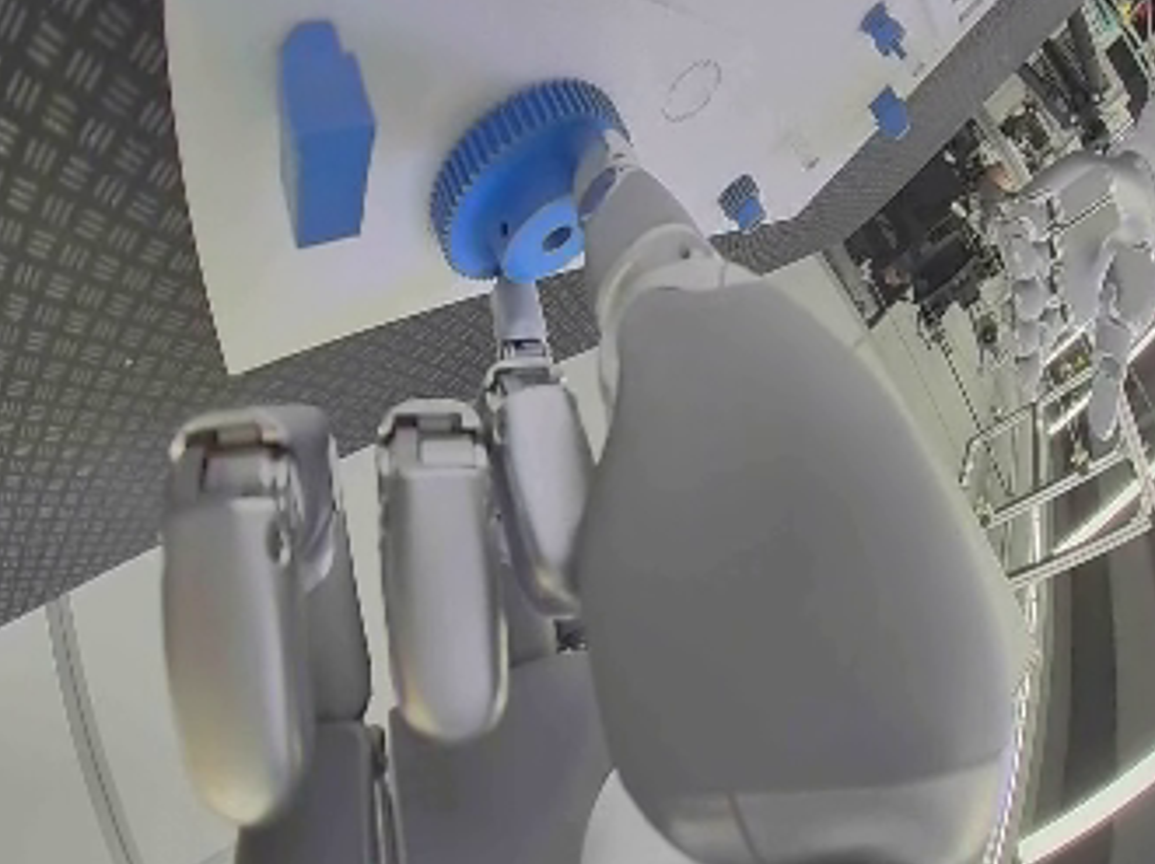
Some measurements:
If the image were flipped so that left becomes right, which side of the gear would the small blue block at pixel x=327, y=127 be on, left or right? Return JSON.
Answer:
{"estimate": "right"}
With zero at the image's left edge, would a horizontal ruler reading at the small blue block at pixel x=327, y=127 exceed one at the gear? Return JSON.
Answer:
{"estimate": "no"}
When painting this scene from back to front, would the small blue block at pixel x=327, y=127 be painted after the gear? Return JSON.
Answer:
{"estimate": "yes"}
